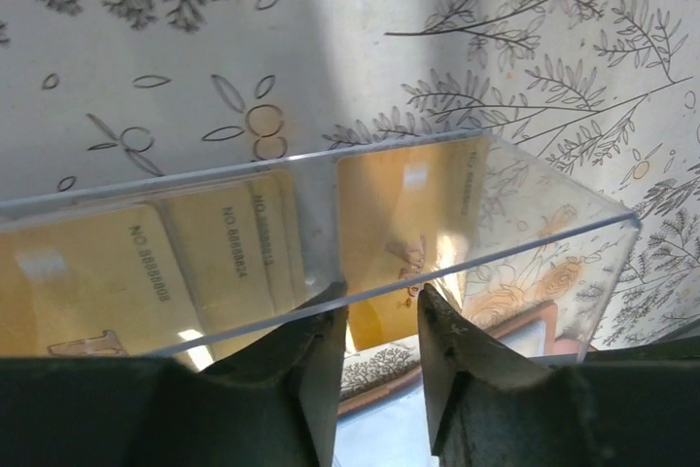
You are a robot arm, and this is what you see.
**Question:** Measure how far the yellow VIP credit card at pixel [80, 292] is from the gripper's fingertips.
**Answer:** Approximately 89 millimeters

